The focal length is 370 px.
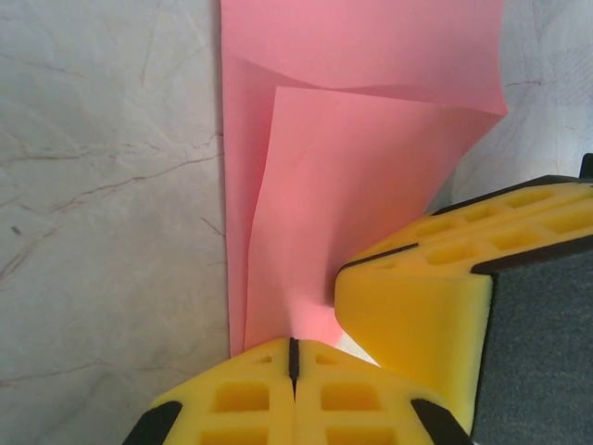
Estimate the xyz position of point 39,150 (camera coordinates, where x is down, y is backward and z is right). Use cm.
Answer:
(-1.1, -5.6, -3.9)

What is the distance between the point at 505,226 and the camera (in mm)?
81

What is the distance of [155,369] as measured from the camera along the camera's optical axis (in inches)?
2.94

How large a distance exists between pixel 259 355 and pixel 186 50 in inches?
2.50

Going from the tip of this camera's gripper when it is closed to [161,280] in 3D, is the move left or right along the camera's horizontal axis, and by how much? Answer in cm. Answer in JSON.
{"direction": "left", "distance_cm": 2.6}

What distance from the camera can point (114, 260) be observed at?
0.066 metres

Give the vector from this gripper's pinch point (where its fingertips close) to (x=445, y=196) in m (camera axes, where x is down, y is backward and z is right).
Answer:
(-0.044, -0.026, 0.050)

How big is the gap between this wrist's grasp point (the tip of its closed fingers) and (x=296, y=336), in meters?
0.006

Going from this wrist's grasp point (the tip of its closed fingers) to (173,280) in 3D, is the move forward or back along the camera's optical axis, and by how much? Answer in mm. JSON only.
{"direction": "back", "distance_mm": 20}

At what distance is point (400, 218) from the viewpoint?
0.346 feet

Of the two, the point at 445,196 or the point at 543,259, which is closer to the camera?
the point at 543,259

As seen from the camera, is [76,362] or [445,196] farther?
[445,196]

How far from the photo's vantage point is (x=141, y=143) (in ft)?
0.210

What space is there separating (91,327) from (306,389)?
4.1cm

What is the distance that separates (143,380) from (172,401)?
0.014 metres

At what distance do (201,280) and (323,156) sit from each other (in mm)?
38

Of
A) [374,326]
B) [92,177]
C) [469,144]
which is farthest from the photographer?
[469,144]

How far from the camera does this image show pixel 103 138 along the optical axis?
0.061 metres

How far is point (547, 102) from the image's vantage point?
0.477 ft

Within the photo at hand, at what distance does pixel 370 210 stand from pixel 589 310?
49mm

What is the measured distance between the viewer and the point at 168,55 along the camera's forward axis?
6.3 cm

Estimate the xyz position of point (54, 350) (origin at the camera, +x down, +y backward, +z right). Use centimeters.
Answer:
(2.2, -6.3, -4.2)

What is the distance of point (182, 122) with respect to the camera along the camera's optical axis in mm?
67

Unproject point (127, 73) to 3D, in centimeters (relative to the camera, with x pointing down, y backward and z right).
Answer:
(-2.5, -6.0, -2.7)

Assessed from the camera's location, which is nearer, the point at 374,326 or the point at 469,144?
the point at 374,326

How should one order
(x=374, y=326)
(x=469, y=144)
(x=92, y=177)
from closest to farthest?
(x=92, y=177), (x=374, y=326), (x=469, y=144)
